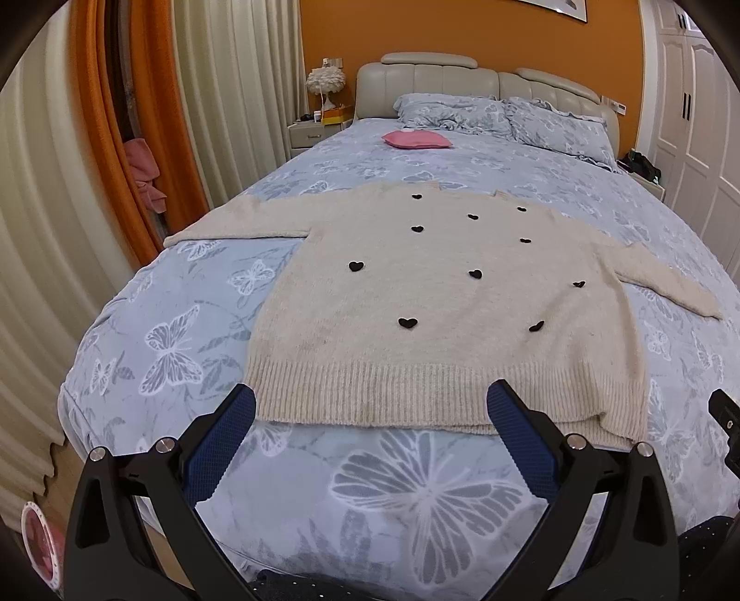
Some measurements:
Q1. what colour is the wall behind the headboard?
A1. orange

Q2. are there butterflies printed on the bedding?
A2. yes, there are

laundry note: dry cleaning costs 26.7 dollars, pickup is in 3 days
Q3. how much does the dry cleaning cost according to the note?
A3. the dry cleaning costs 26.7 dollars.

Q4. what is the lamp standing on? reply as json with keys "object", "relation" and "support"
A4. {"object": "lamp", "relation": "on", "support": "nightstand"}

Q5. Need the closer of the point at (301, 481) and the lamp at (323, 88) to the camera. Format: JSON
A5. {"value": "point at (301, 481)"}

